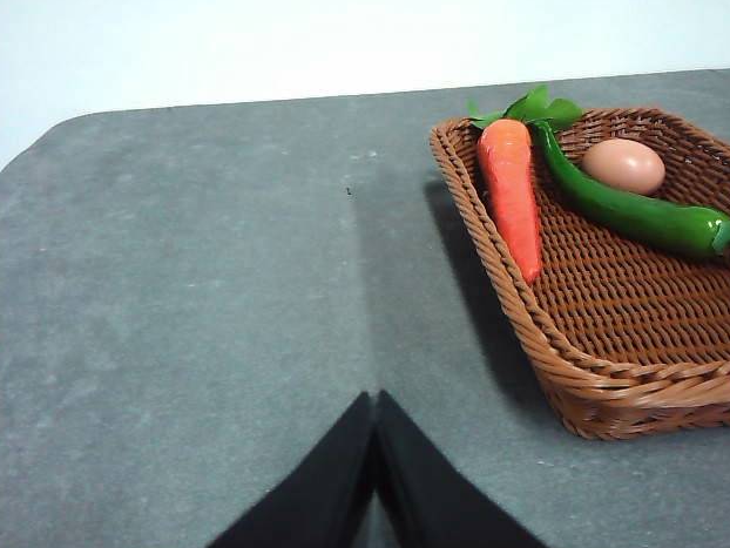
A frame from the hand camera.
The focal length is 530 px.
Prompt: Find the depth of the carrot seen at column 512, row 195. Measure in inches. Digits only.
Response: 14.0

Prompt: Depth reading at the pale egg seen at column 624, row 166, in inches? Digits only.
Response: 15.4

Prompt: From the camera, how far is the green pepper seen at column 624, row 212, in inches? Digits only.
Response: 14.1

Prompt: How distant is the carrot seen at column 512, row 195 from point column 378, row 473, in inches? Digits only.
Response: 10.9

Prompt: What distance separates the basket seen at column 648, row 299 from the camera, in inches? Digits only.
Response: 12.3

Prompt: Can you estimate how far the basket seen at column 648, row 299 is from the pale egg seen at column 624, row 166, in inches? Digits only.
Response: 5.0

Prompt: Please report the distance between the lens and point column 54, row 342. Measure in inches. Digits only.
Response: 12.9

